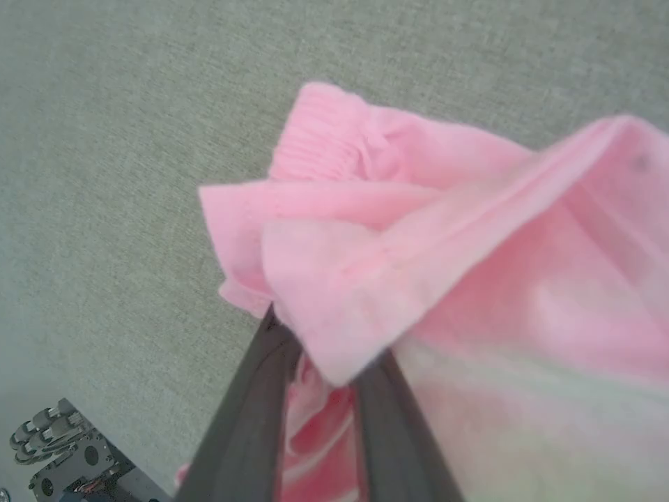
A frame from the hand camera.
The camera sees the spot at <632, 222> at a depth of 11 cm.
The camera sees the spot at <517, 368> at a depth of 11 cm.
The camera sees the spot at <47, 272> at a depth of 17 cm.
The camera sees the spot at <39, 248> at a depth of 17 cm.
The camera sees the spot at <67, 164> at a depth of 16 cm.
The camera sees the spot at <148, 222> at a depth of 15 cm.
